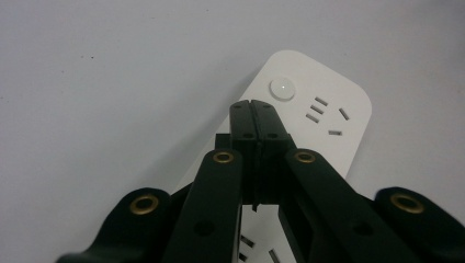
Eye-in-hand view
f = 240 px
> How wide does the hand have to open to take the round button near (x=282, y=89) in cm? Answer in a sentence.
The width across the round button near (x=282, y=89) works out to 1.5 centimetres.
